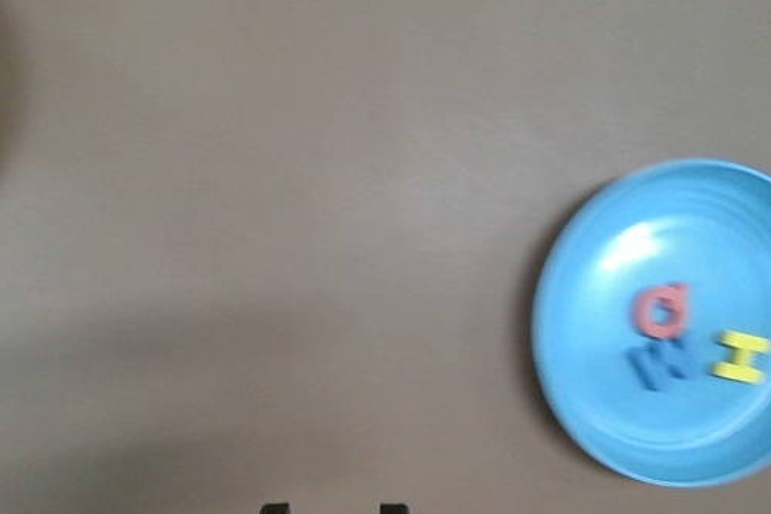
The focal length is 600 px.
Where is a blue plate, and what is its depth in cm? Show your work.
Pixel: (689, 320)
Endpoints: (691, 160), (691, 486)
Size in pixels = 486 - 160 = 326 px
Actual size ≈ 19.9 cm
Distance from the camera = focal length × actual size / size in pixels = 600 × 19.9 / 326 = 36.6 cm
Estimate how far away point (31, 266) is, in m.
0.347
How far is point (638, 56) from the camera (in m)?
0.369
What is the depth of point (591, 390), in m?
0.373
